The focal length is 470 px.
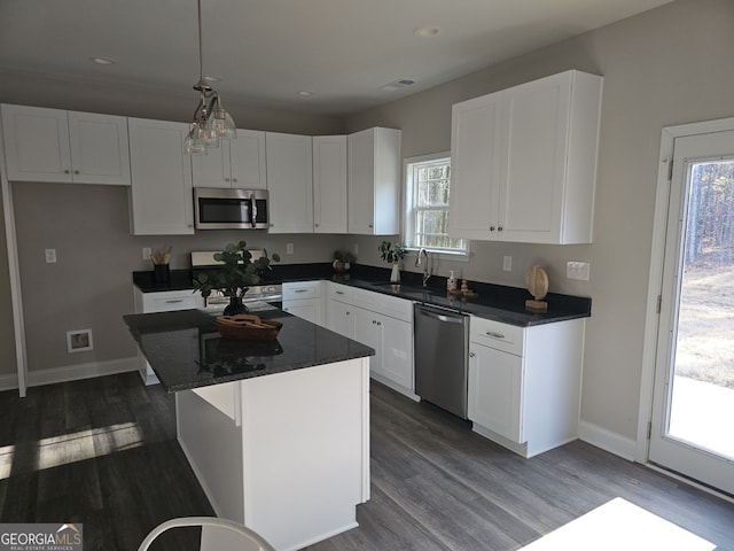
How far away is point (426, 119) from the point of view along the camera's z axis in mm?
4340

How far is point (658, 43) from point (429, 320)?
2211 mm

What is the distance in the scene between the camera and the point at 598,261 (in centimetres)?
303

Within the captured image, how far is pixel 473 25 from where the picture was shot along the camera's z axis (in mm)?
2869

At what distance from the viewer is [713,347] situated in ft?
8.36

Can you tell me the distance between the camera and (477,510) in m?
2.43

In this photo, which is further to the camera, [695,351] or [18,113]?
[18,113]

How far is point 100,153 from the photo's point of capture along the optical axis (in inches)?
159

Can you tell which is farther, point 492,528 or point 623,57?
point 623,57

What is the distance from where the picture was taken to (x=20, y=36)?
307cm

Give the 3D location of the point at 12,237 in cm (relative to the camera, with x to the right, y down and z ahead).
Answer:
(-286, -31, 378)

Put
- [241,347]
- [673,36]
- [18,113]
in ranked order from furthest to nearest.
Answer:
[18,113]
[673,36]
[241,347]

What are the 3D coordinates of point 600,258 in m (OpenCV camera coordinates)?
(1.50, -0.11, 3.02)

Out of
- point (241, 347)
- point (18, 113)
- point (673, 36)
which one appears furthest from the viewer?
point (18, 113)

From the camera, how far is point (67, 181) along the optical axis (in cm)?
394

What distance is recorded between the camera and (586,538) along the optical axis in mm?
2209

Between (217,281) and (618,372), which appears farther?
(618,372)

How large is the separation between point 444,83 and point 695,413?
3.08 m

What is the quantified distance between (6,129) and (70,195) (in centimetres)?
71

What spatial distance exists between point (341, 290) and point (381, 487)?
7.52ft

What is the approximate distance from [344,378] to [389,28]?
216 cm

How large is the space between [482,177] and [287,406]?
2.16 meters

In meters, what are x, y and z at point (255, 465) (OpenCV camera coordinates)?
(-0.47, 0.81, 1.99)
